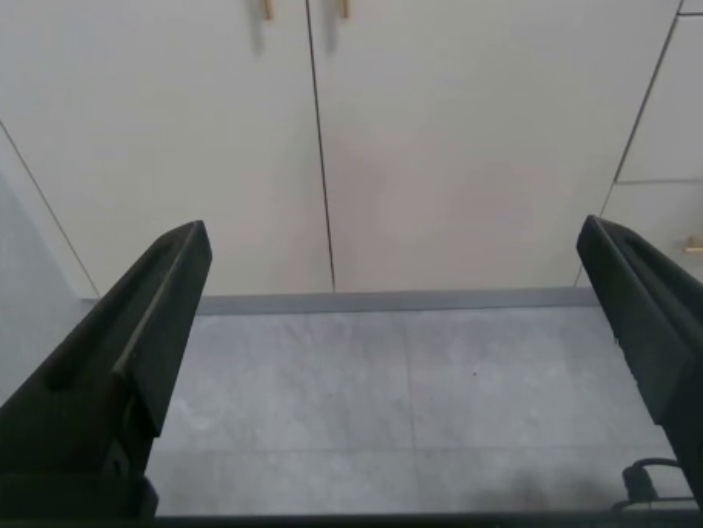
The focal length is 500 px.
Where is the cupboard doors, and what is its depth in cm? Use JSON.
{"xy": [486, 113], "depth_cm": 63.4}
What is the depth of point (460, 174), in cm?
70.2
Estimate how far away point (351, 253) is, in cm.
80.7
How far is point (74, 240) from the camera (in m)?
0.76
